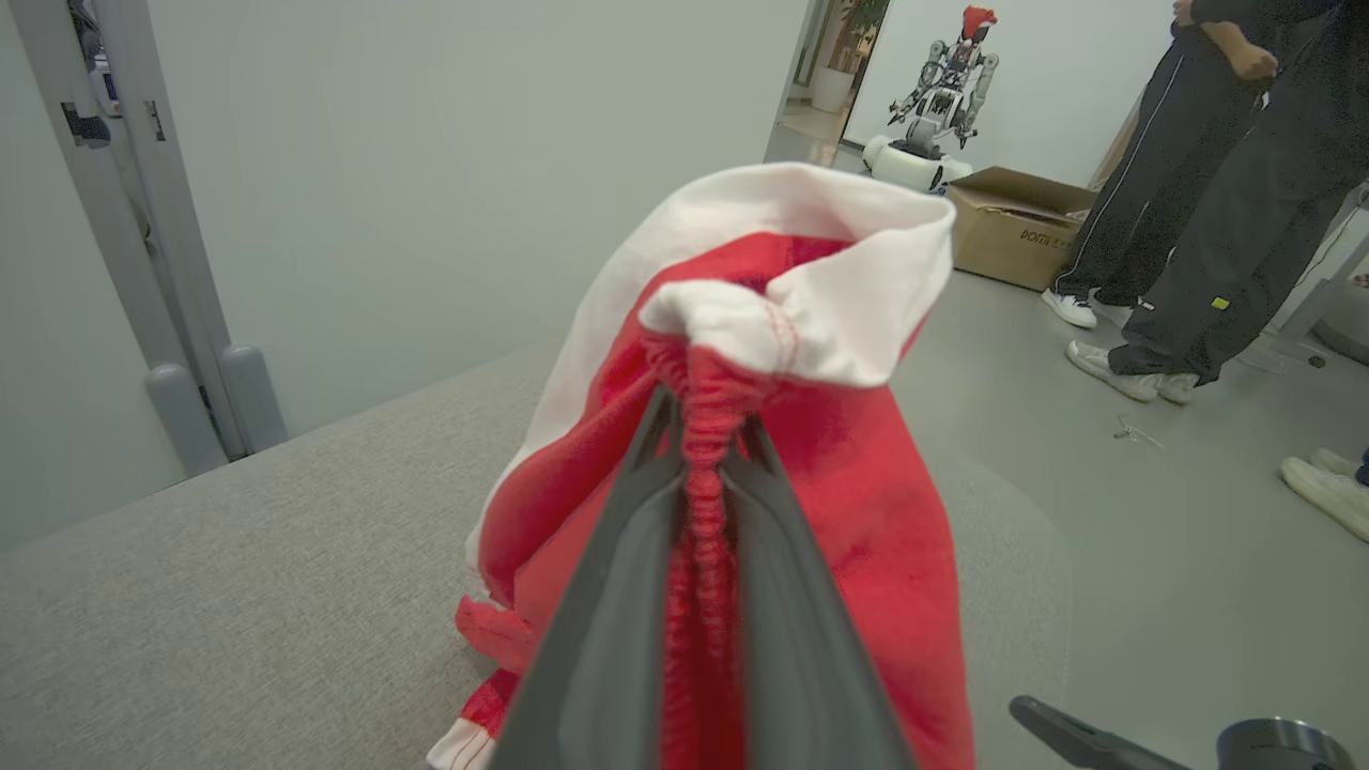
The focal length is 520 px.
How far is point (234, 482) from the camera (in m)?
0.314
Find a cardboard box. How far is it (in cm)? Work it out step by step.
Pixel: (1014, 206)
Edge pixels: (997, 278), (1026, 173)
Size in pixels = √((1026 − 997)² + (278 − 173)²) = 109 px
True size ≈ 42.9 cm
Depth = focal length × true size / size in pixels = 520 × 42.9 / 109 = 204.7 cm
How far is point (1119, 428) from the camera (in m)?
1.469
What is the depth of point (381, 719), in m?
0.224
